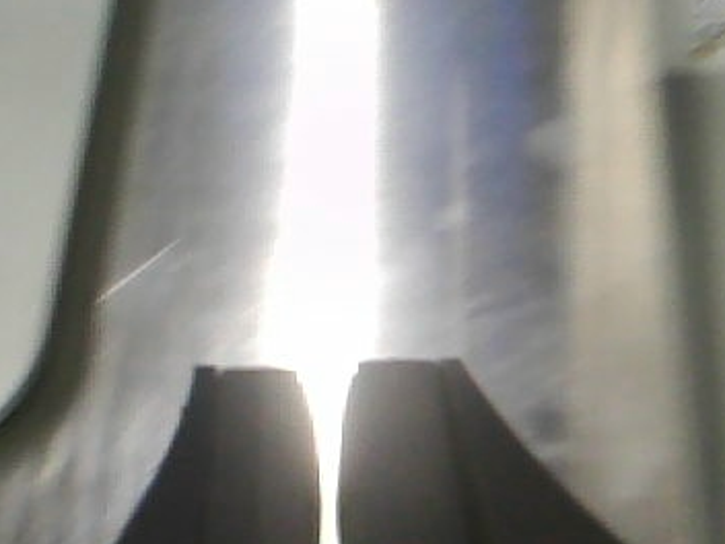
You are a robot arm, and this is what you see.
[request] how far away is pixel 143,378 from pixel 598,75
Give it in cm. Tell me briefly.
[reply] Between pixel 598,75 and pixel 143,378, the distance is 14.8 centimeters.
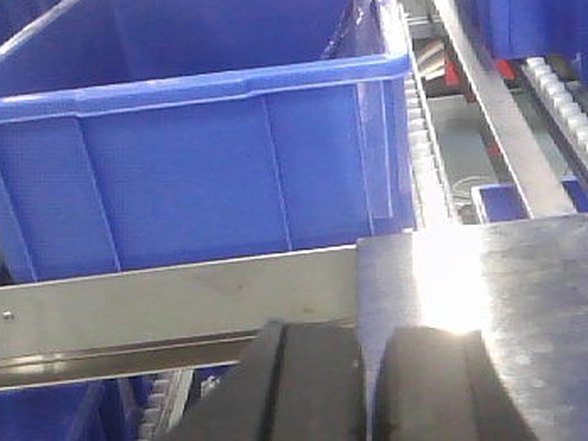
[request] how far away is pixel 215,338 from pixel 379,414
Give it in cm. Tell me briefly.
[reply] Between pixel 379,414 and pixel 215,338, the distance is 60.8 centimeters.
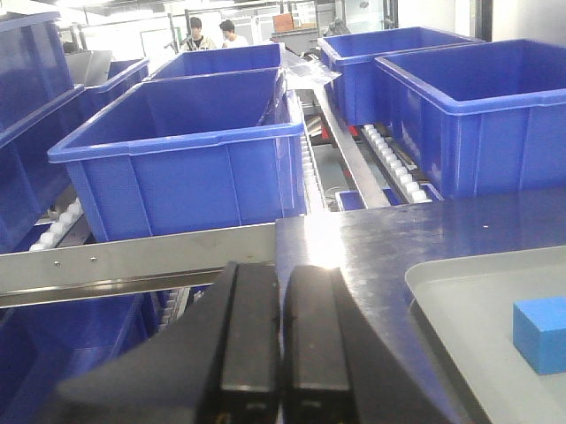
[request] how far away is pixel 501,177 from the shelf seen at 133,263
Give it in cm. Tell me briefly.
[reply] Between the shelf seen at 133,263 and pixel 501,177, the distance is 55.6 centimeters.
